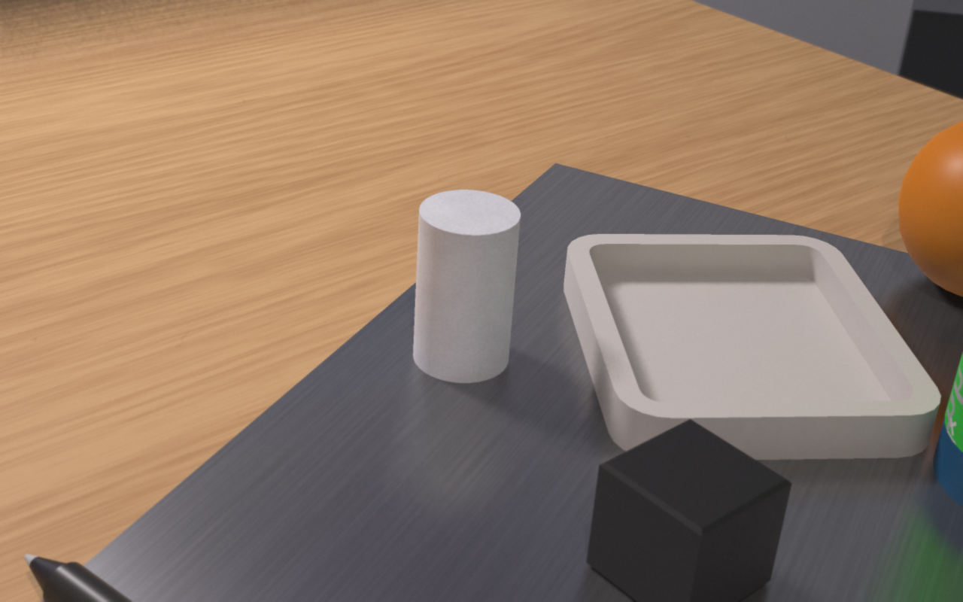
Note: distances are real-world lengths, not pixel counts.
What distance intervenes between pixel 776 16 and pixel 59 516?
1647 mm

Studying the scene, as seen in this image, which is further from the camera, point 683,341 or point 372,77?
point 372,77

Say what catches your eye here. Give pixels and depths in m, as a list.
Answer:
- cube [687,518]: 0.300 m

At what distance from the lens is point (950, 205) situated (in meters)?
0.435

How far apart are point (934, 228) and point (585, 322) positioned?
0.407 feet

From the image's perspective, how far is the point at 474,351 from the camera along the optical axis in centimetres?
39.6

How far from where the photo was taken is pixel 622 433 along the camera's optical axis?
1.231 feet

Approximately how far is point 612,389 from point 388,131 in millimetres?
230

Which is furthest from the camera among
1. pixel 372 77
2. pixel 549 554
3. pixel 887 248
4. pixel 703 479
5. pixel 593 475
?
pixel 372 77

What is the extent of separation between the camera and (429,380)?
0.401m

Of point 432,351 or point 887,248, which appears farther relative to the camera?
point 887,248

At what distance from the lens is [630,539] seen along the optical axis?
317mm

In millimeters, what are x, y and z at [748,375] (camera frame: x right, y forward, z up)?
(82, 409, -23)

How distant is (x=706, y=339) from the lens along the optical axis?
42.6 centimetres

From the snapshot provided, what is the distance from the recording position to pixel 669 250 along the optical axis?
0.458 meters

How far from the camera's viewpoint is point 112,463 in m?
0.361

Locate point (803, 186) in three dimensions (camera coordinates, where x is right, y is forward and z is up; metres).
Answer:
(0.132, 0.547, 0.047)

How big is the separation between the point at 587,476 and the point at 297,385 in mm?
92
